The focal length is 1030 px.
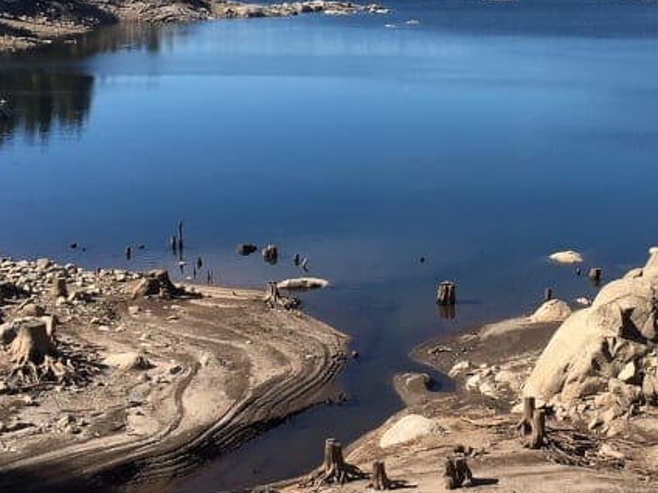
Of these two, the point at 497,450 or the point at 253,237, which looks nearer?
the point at 497,450

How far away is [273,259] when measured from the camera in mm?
38866

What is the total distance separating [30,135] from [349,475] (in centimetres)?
5162

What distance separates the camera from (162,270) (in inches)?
1354

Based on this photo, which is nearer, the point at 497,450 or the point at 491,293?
the point at 497,450

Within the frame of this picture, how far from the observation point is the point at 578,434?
2117 centimetres

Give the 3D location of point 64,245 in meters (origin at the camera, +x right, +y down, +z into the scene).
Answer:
(-10.21, -0.09, 41.94)

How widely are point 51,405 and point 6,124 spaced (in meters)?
49.2

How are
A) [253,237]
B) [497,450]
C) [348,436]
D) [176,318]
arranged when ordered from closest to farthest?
1. [497,450]
2. [348,436]
3. [176,318]
4. [253,237]

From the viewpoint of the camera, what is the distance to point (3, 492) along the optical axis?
70.2 feet

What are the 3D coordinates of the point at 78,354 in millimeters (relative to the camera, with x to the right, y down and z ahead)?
(-6255, 2693, 27330)

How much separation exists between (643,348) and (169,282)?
633 inches

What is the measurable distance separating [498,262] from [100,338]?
51.7 ft

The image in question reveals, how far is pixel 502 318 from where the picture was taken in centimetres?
3231

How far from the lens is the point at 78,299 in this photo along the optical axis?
1256 inches

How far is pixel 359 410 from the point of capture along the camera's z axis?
2605 cm

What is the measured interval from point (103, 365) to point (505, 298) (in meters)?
13.7

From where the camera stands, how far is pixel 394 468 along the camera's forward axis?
20494 millimetres

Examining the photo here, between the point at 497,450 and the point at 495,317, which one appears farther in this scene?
the point at 495,317

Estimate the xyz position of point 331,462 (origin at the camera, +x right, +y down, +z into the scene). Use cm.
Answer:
(10, 414, 2018)

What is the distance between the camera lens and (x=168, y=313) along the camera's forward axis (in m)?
31.0

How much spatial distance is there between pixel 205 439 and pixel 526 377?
8.04 meters

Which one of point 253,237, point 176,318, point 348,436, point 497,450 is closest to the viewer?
point 497,450
